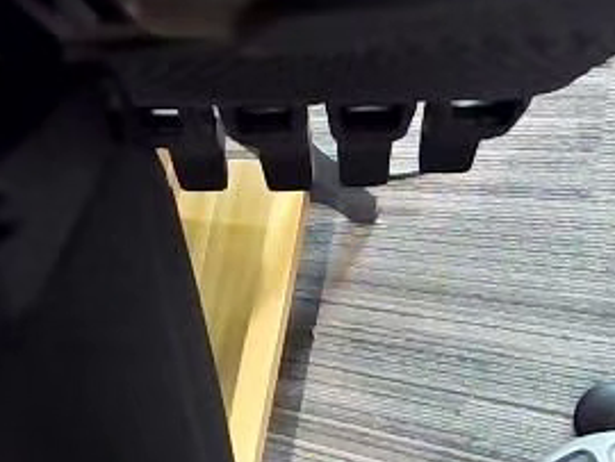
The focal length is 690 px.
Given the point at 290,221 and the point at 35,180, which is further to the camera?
the point at 290,221

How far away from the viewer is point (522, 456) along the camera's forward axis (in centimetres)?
53.9

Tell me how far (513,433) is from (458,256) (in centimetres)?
15.5

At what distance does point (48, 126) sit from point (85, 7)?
1.0 centimetres

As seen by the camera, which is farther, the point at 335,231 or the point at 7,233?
the point at 335,231

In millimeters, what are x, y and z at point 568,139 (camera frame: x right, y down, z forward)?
(219, -75, 582)

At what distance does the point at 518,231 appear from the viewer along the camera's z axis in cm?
58.2

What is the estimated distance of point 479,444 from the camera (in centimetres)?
55.4

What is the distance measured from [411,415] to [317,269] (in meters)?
0.162

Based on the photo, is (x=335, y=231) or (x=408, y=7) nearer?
(x=408, y=7)

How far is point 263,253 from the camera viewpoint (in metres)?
0.556

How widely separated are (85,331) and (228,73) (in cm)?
2.7

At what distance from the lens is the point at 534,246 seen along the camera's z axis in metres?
0.574

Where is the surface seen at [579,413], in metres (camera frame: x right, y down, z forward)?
(0.212, 0.142, 0.526)

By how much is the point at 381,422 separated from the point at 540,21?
0.568m

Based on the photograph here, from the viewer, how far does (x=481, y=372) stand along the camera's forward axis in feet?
1.860

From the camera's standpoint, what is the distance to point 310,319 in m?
0.644

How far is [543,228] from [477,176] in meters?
0.074

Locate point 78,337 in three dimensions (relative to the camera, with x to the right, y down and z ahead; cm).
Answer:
(-1.7, 0.8, 5.1)

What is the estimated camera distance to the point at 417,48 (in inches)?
2.45

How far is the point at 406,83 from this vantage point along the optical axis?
6.9 centimetres
